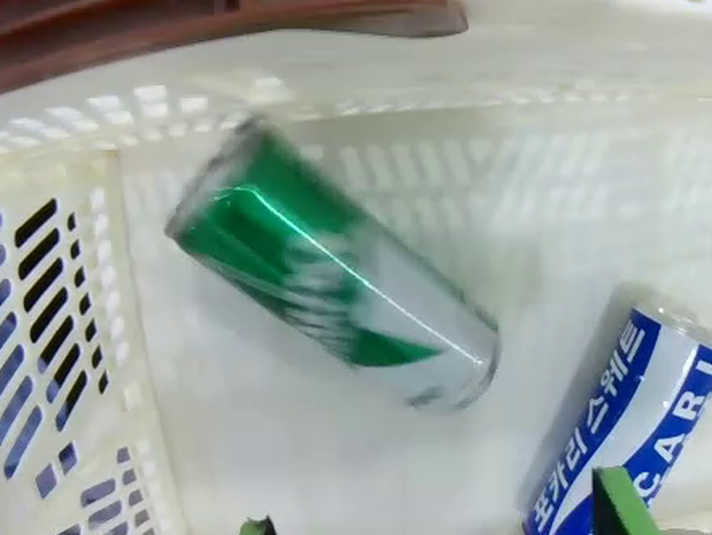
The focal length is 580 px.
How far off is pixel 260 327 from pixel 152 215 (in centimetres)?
7.3

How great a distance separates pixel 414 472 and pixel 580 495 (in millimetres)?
85

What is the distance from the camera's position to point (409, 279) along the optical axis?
216 millimetres

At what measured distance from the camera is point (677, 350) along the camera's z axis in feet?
0.725

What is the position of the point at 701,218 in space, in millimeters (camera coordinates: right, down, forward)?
(171, -28, 256)

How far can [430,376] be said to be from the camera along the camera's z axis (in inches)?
8.73

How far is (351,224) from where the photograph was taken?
210mm

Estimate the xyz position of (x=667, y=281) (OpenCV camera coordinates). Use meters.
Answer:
(0.155, 0.005, 0.263)

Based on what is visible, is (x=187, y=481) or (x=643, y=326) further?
(x=187, y=481)

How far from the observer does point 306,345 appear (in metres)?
0.270

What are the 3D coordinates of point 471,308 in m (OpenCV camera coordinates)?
(0.047, 0.017, 0.235)

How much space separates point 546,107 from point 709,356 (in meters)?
0.132

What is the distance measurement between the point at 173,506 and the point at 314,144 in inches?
7.93

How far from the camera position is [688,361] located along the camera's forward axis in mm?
219

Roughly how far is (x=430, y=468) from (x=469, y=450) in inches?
0.86

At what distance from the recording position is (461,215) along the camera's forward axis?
0.845 ft

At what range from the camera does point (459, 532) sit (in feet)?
0.955

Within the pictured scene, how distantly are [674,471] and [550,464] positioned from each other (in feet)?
0.256

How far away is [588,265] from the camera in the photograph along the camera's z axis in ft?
0.860
